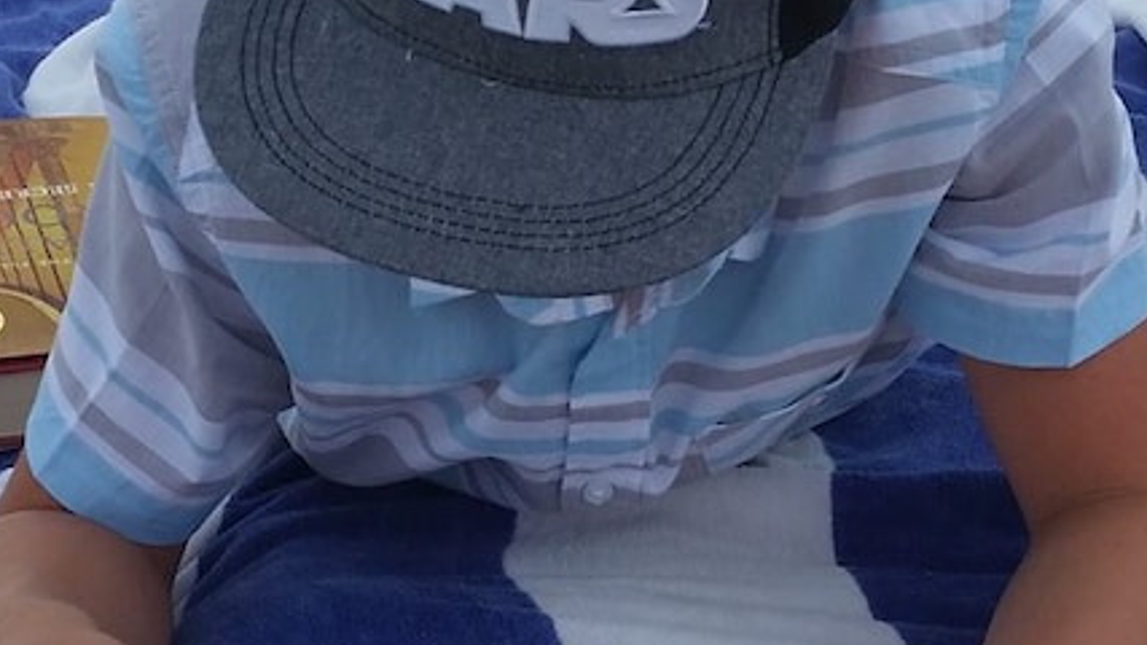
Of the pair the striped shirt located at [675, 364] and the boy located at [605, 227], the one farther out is the striped shirt.
